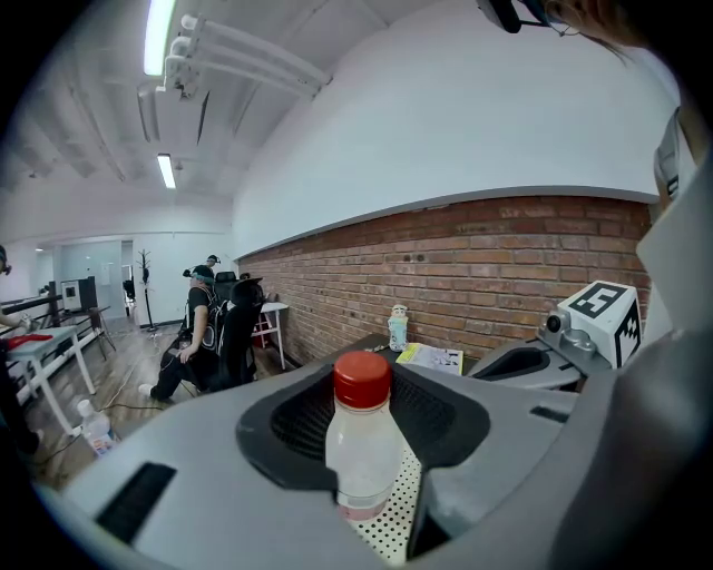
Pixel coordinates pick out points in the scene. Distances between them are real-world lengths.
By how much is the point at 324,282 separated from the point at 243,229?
2.461 meters

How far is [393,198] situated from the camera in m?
0.706

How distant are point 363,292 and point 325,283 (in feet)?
1.261

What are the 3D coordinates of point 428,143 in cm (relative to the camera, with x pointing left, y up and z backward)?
(-29.9, 59.4, -56.2)

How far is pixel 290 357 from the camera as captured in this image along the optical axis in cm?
191.9

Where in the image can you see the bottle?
(362, 446)

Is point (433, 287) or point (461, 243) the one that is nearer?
point (461, 243)

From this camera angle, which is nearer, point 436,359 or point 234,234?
point 436,359

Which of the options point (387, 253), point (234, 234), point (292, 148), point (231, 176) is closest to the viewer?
point (387, 253)

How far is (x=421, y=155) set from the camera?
59.3 cm

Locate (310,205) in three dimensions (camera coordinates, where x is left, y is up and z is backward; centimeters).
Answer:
(34.7, 56.6, -114.3)

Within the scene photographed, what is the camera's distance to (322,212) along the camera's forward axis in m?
1.052

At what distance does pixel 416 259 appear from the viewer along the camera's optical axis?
2.625 ft

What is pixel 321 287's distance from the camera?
1336mm

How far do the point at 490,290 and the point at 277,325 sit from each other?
6.100ft

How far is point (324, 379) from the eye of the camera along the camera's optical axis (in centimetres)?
8.6

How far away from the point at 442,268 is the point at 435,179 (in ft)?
1.259

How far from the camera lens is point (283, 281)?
1821 mm
